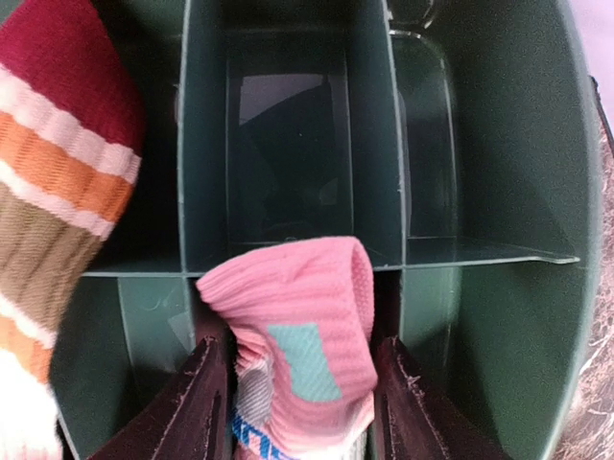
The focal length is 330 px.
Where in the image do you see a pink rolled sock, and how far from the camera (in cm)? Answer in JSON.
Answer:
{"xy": [297, 335], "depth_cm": 7.9}

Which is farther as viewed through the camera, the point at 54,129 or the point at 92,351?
the point at 92,351

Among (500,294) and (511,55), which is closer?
(511,55)

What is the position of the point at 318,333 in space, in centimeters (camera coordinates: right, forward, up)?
(0.5, 7.7, -2.5)

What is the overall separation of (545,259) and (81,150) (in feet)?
0.506

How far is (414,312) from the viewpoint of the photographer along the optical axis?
15.4cm

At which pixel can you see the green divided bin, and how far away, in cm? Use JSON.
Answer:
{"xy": [480, 144], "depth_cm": 13.0}

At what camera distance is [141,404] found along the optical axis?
15.3 cm

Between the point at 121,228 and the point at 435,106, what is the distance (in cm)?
16.5

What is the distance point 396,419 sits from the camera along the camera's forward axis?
0.063 meters

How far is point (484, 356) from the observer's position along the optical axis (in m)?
0.127

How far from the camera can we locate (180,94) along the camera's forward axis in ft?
0.261

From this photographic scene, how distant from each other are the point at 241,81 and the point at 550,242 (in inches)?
5.77

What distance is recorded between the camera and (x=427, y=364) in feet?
0.514

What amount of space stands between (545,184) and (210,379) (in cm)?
11.8

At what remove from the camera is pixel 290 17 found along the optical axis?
13.4 cm

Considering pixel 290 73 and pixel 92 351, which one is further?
pixel 290 73

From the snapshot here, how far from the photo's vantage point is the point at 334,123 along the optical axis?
14.7cm

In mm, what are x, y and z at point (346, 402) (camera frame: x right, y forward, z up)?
(13, 80, -46)
